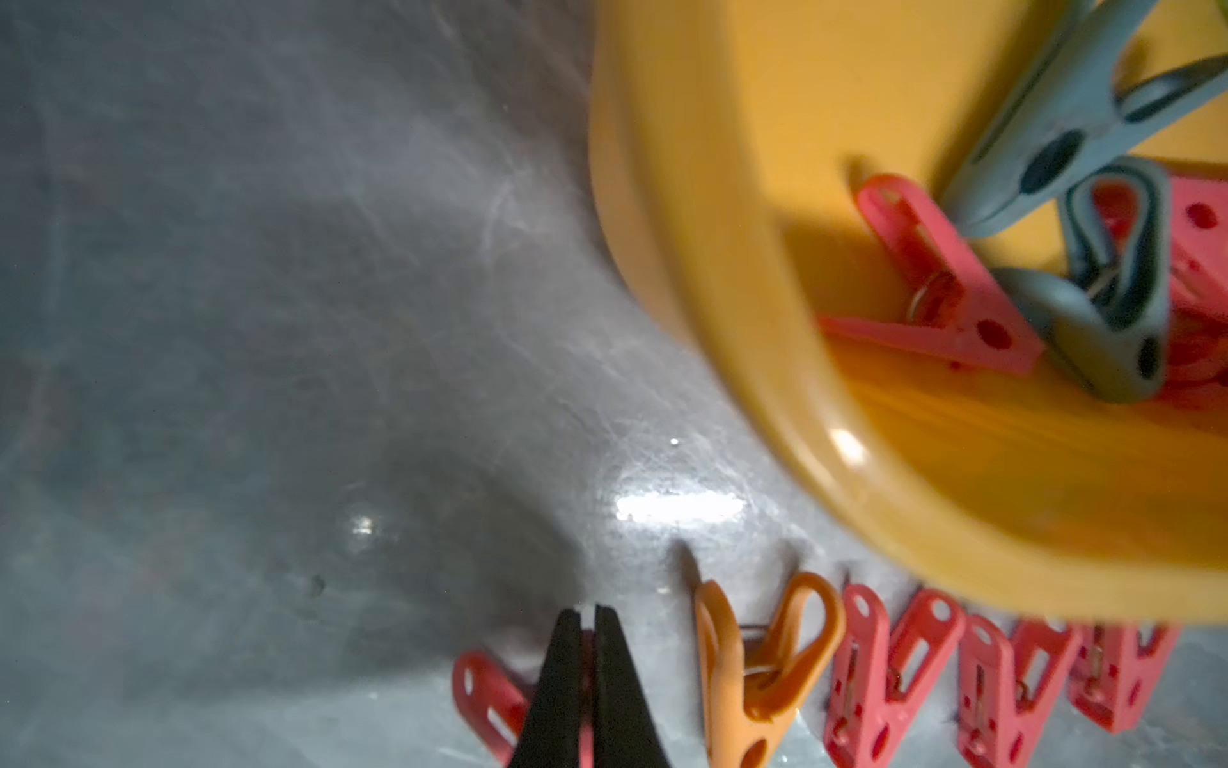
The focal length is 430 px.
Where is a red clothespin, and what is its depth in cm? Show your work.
Location: (872, 708)
Endpoints: (835, 671), (934, 685)
Size in pixels = √((934 − 835)² + (685 − 671)²) = 100 px
True size ≈ 2.6 cm
Depth = focal length × true size ÷ size in pixels = 430 × 2.6 ÷ 100 = 11.2 cm
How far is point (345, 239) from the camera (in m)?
0.080
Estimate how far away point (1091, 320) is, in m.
0.089
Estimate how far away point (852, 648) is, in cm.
11.8
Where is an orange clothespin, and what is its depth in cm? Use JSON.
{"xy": [756, 689], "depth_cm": 10.9}
